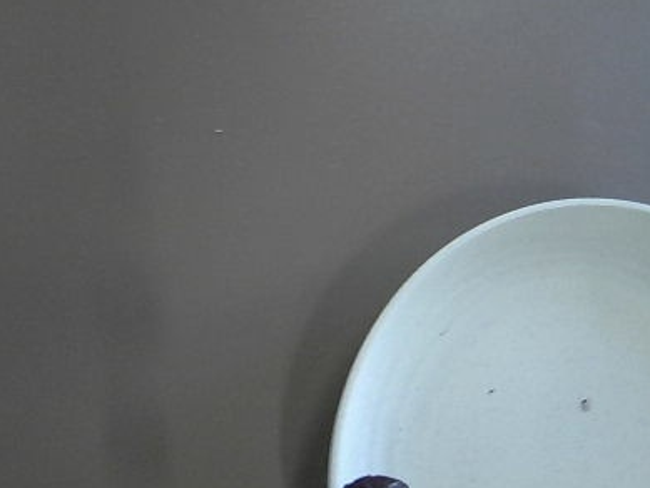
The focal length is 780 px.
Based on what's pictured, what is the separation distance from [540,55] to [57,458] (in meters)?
0.254

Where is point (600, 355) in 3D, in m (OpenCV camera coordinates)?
(0.108, 0.043, 0.312)

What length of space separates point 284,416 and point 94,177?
4.68 inches

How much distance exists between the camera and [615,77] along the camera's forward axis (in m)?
0.338

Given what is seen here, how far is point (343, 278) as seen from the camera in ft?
1.013

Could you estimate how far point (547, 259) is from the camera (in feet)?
1.010

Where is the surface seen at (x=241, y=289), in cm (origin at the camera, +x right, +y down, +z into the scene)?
(-3.3, 1.8, 30.3)

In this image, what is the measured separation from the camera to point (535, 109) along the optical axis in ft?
1.087

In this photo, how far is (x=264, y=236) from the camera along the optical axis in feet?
1.011

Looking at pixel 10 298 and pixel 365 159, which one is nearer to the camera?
pixel 10 298

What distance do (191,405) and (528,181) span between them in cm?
16.3

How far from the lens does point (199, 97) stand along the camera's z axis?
0.314 metres

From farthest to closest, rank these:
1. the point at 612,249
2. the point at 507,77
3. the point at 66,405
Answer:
the point at 507,77 > the point at 612,249 > the point at 66,405

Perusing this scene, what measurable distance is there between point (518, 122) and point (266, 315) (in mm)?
133

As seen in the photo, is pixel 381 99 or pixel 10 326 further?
pixel 381 99

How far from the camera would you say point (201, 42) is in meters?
0.318

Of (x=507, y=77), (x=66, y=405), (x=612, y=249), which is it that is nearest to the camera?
(x=66, y=405)

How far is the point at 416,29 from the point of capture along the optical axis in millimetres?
331

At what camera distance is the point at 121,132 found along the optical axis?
1.011 ft

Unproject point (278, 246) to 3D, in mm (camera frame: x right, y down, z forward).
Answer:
(-19, 1, 308)

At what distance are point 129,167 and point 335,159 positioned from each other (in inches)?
3.26

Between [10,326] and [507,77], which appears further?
[507,77]

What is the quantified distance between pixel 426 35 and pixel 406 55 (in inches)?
0.51
